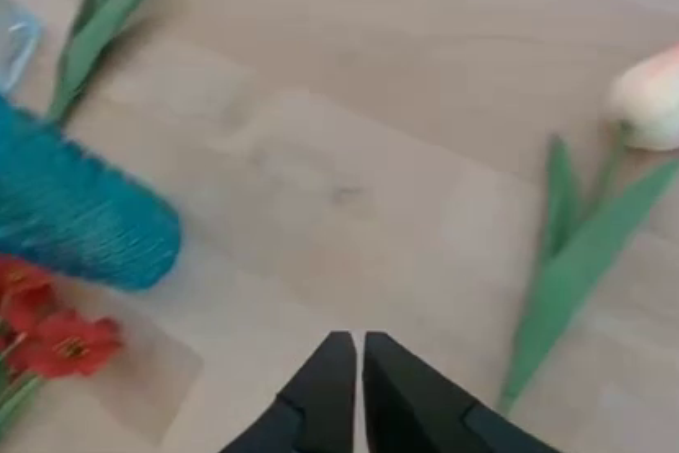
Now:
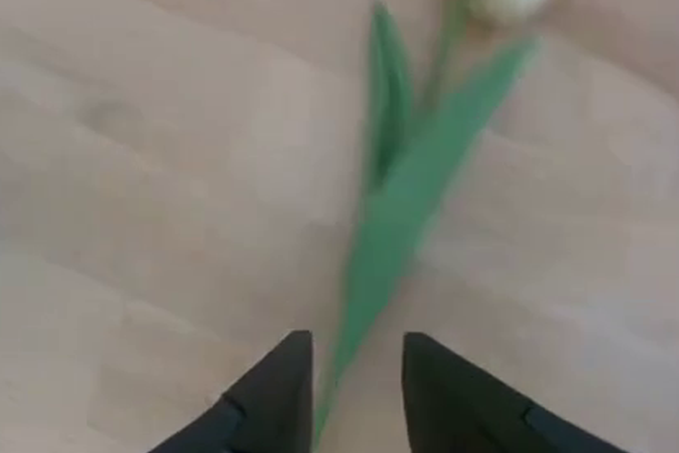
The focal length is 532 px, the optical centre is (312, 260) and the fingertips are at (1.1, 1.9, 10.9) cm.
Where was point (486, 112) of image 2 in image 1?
[640, 214]
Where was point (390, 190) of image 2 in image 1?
[557, 265]
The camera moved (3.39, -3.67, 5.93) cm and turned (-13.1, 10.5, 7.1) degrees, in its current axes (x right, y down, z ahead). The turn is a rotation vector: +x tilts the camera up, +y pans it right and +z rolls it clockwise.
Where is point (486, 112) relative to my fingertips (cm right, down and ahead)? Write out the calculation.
Same point in image 1: (640, 214)
Lens distortion: small
With the camera's turn undone = (640, 214) rotated by (13.1, -10.5, -7.1) degrees = (516, 63)
Disparity in y = 63 − 112 = -49 px
Pixels from centre = 63 − 260 = -197 px
Depth = (focal length × move down − pixels from centre × move ahead) ÷ disparity = (532 × (-3.67) − (-197) × 5.93) ÷ (-49) = (-1952.44 − (-1168.21)) ÷ (-49) = -784.23 ÷ (-49) = 16.0 cm
Right of the camera = (x − centre x) × depth ÷ focal length = (486 − 312) × 16.0 ÷ 532 = 5.2 cm
Down from the camera = (y − centre y) × depth ÷ focal length = (112 − 260) × 16.0 ÷ 532 = -4.5 cm
Offset = (right, down, depth) − fingertips = (5.2, -4.5, 16.0) − (1.1, 1.9, 10.9) = (4.1, -6.4, 5.1) cm
Between the fingers? no
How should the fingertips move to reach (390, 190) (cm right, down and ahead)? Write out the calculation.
Same point in image 1: (557, 265)
Lens distortion: small
With the camera's turn undone = (557, 265) rotated by (13.1, -10.5, -7.1) degrees = (443, 121)
Disparity in y = 121 − 190 = -69 px
Pixels from centre = 121 − 260 = -139 px
Depth = (focal length × move down − pixels from centre × move ahead) ÷ disparity = (532 × (-3.67) − (-139) × 5.93) ÷ (-69) = (-1952.44 − (-824.27)) ÷ (-69) = -1128.17 ÷ (-69) = 16.4 cm
Right of the camera = (x − centre x) × depth ÷ focal length = (390 − 312) × 16.4 ÷ 532 = 2.4 cm
Down from the camera = (y − centre y) × depth ÷ focal length = (190 − 260) × 16.4 ÷ 532 = -2.2 cm
Offset = (right, down, depth) − fingertips = (2.4, -2.2, 16.4) − (1.1, 1.9, 10.9) = (1.3, -4.1, 5.5) cm
Between the fingers? no
